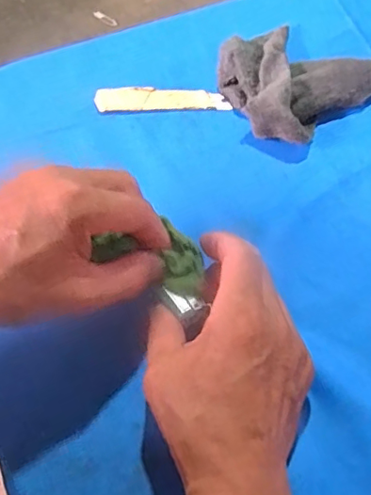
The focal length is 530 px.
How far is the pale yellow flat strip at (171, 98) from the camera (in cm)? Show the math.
Endpoints: (93, 100), (223, 97)
Physical size ≈ 10.9 cm
Apparent size = √((223 − 93)² + (100 − 97)²) = 130 px
Distance from the camera = focal length × physical size ÷ apparent size = 530 × 10.9 ÷ 130 = 44.4 cm
